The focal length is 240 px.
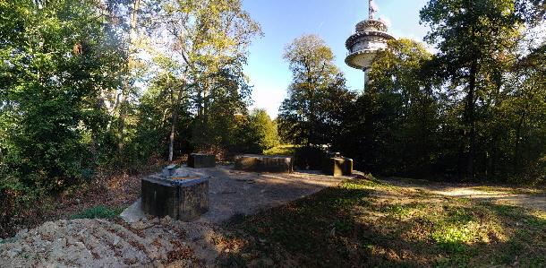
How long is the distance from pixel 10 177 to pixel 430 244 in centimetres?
1053

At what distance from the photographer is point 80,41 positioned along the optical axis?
31.3 feet

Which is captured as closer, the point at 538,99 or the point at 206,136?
the point at 538,99

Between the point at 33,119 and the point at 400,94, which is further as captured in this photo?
the point at 400,94

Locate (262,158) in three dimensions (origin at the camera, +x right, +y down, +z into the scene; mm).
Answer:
(-471, 1107, 11125)

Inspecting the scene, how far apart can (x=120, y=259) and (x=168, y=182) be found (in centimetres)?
201

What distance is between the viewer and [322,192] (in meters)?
7.75

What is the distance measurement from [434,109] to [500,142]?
3.41 m

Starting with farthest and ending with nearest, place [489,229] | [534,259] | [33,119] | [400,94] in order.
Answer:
[400,94]
[33,119]
[489,229]
[534,259]

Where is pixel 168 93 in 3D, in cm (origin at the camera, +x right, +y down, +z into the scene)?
(-656, -253, 1528)

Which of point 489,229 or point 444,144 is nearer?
point 489,229

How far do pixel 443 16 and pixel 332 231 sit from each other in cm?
1232

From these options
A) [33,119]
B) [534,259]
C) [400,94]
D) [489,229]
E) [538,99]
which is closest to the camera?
[534,259]

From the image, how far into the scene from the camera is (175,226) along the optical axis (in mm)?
4676

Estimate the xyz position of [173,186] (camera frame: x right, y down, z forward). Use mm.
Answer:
(-2070, 1095, 5039)

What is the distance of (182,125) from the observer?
58.2 feet

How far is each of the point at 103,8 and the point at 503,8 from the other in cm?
1715

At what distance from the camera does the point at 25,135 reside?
723 centimetres

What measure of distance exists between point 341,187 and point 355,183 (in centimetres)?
121

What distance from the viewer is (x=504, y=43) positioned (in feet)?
35.9

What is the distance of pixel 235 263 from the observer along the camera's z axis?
365cm

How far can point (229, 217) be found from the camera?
18.0 ft

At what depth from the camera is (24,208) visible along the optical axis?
6352 millimetres
